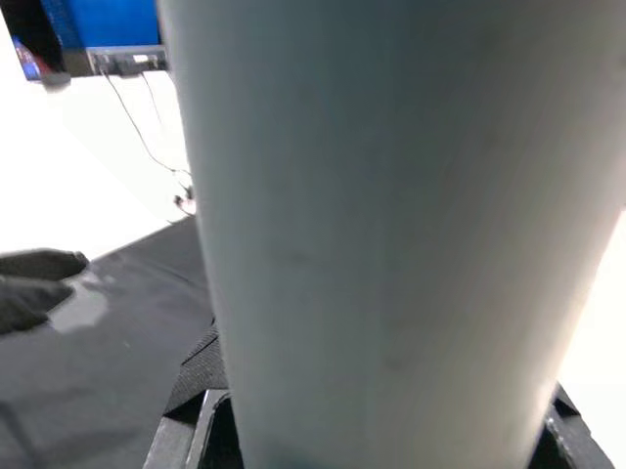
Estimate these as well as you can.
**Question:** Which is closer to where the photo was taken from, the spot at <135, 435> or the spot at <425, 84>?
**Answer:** the spot at <425, 84>

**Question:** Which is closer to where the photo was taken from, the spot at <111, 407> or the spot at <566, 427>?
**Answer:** the spot at <566, 427>

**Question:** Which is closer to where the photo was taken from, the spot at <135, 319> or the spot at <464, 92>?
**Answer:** the spot at <464, 92>

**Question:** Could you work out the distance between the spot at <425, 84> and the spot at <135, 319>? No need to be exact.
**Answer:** 43 centimeters

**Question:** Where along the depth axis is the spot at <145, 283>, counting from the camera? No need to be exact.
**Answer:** 47 centimeters

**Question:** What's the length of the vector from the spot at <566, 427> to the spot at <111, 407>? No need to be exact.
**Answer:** 34 centimeters

